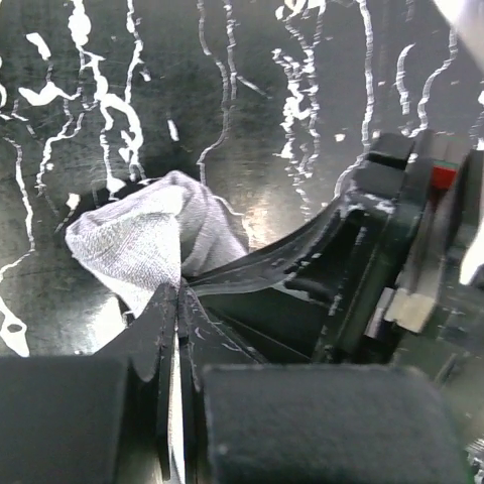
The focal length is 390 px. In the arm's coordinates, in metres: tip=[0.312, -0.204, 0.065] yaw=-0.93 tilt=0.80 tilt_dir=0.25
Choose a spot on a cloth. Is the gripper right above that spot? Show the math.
Cloth: pixel (166, 232)
Spot straight below the gripper: (141, 268)
Offset right in the image ~ -0.003 m
Offset up in the image ~ 0.025 m
Image right, in the arm's axes = (cos(yaw), sin(yaw)) = (cos(-0.93), sin(-0.93)) = (0.598, -0.802)
Image up, in the arm's axes = (-sin(yaw), cos(yaw)) = (0.802, 0.598)
Move = offset right * image right + offset up * image up = -0.003 * (0.598, -0.802) + 0.025 * (0.802, 0.598) = (0.018, 0.017) m
Target = tip + move = (0.312, -0.204) + (0.018, 0.017) = (0.330, -0.187) m
Length of the move = sqrt(0.018**2 + 0.017**2) = 0.025 m
Lined up (within 0.02 m)? 0.025 >= 0.02, so no
